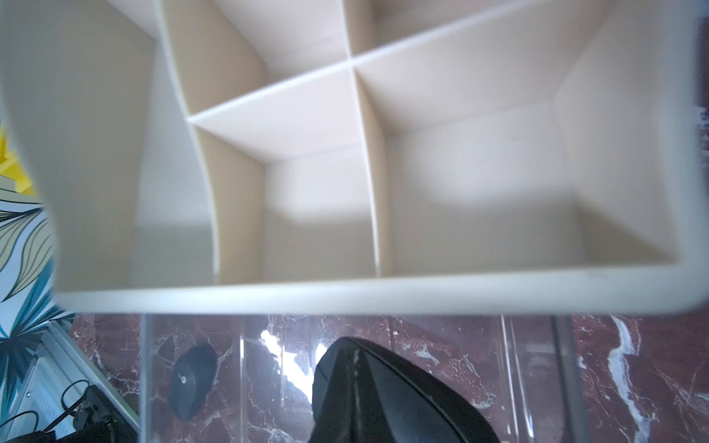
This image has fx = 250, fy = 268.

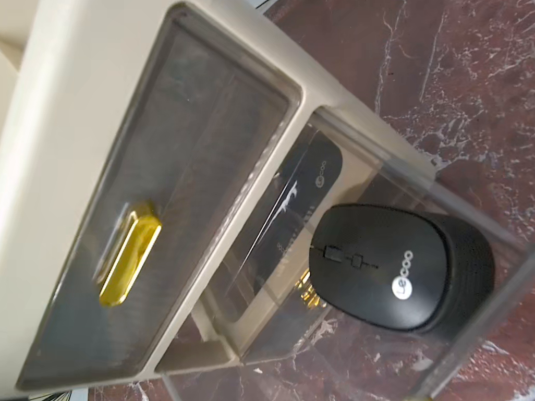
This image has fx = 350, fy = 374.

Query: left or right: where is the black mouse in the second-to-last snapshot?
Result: left
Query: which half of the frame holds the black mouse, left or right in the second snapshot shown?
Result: right
